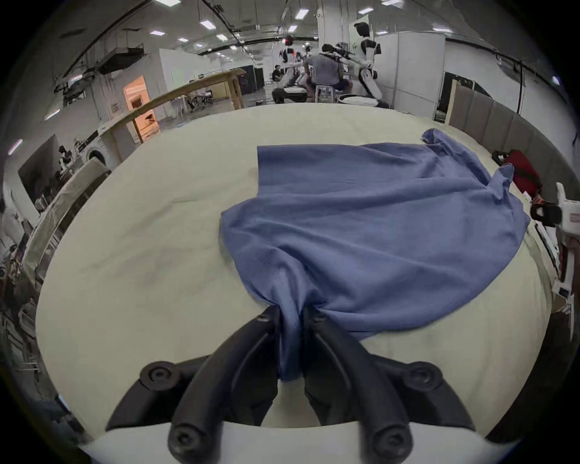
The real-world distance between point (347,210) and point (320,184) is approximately 5.7cm.
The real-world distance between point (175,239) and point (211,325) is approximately 11.0cm.
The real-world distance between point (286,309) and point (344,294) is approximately 5.4cm.
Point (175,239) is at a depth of 16.8cm.
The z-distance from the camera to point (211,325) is 11.0cm.
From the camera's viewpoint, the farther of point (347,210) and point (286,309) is point (347,210).
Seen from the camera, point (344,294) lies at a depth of 14.3cm.
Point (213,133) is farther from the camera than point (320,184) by 20.7cm.
